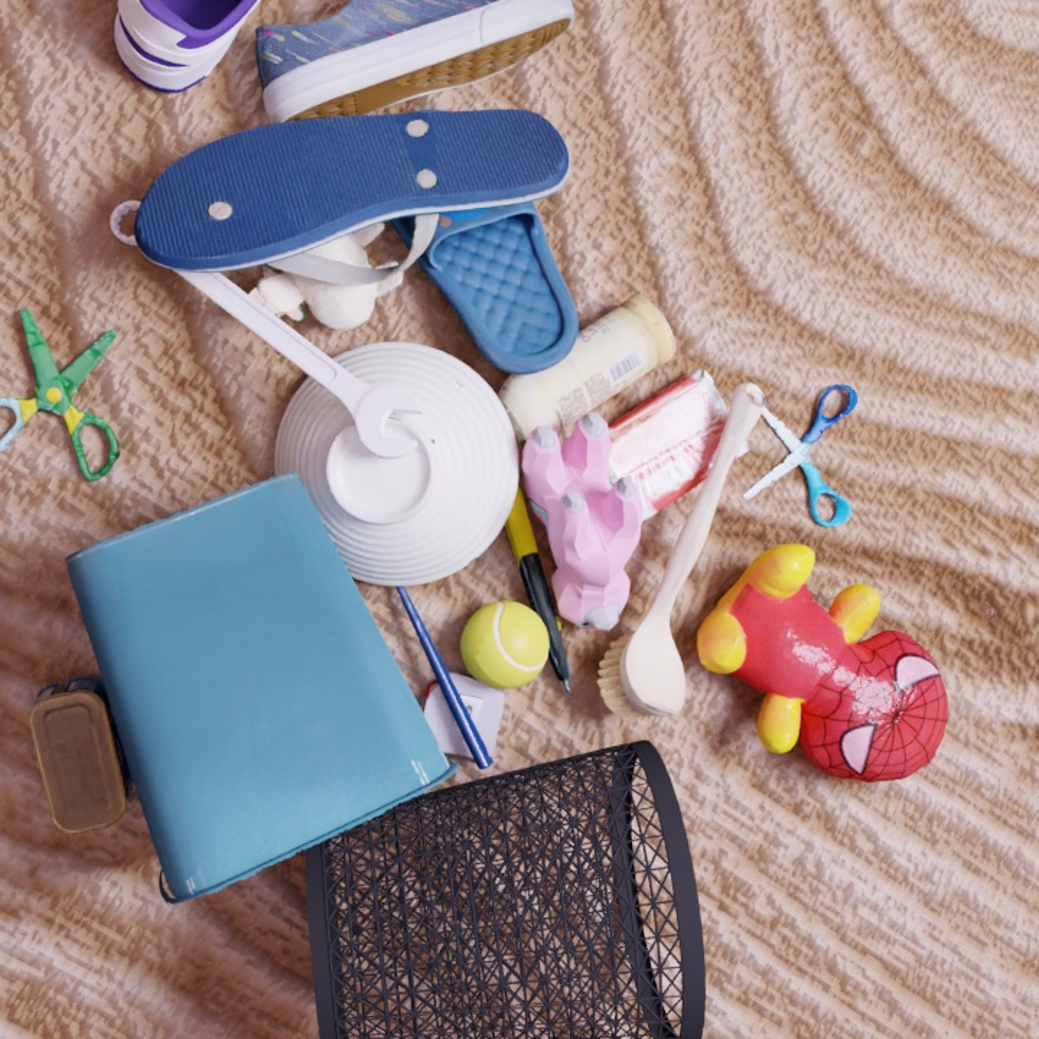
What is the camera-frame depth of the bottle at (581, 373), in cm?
99.1
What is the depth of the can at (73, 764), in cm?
90.2
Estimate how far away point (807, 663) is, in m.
0.991
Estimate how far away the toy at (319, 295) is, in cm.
94.0
